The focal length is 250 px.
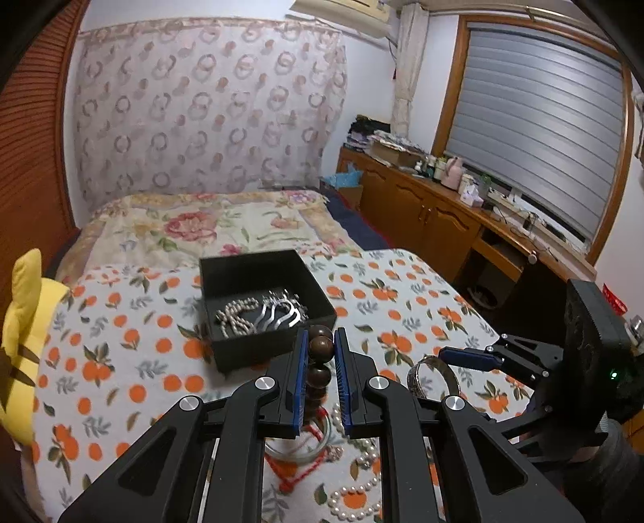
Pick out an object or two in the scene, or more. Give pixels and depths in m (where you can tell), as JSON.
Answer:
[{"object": "yellow plush", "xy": [24, 330]}, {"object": "brown wooden bead bracelet", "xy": [320, 350]}, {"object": "box", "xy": [266, 306], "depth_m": 0.307}]

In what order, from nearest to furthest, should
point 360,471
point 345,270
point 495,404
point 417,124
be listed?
point 360,471 → point 495,404 → point 345,270 → point 417,124

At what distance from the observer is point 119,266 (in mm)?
522

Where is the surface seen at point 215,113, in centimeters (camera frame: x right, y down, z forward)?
(-81.4, -124.0, 148.6)

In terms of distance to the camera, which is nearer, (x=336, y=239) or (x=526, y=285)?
(x=526, y=285)

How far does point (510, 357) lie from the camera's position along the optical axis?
0.16 meters

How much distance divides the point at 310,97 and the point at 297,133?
34.6cm

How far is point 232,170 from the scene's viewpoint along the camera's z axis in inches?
72.88

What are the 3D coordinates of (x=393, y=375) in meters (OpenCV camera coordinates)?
(0.084, 0.118, 0.265)

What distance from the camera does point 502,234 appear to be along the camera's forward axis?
1.03 m

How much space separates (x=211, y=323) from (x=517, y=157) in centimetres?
193.1

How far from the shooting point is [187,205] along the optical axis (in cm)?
111.6

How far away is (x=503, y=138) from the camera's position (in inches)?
47.44

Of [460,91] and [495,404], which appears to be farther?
[460,91]

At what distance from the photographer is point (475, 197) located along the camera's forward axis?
1.25 m

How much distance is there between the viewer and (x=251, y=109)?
1.59m

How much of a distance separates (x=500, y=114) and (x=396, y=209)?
45.58 inches

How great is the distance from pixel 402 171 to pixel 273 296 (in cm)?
164.3
